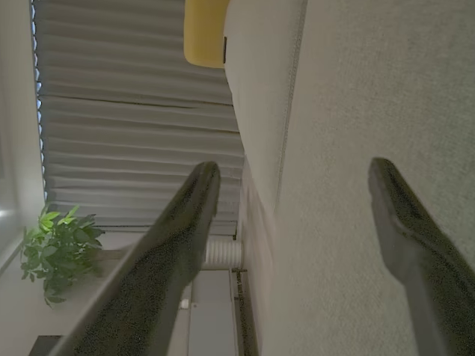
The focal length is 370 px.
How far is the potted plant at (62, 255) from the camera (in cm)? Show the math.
Physical span ≈ 69.5 cm
Edges: (59, 212), (66, 290)
Apparent span = √((66 − 59)² + (290 − 212)²) = 78 px
Distance = focal length × physical span ÷ apparent span = 370 × 69.5 ÷ 78 = 329.7 cm
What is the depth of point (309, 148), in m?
0.342
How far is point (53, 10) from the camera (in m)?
3.318
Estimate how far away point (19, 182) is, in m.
3.719
